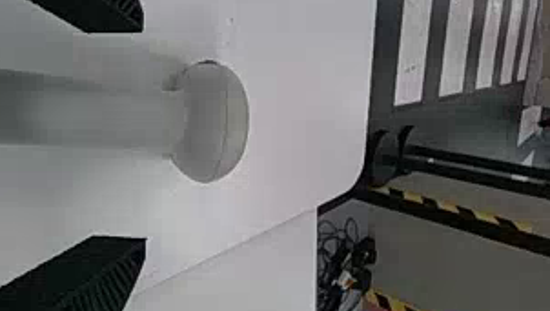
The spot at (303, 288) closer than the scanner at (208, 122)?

No

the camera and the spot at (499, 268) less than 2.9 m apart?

Yes

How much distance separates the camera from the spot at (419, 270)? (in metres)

Approx. 2.136 m

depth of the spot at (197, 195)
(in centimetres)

Approx. 29.6 cm

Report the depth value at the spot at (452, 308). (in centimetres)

Approx. 203.9 cm

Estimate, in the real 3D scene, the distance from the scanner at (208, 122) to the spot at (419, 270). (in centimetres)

Approx. 219.3 cm

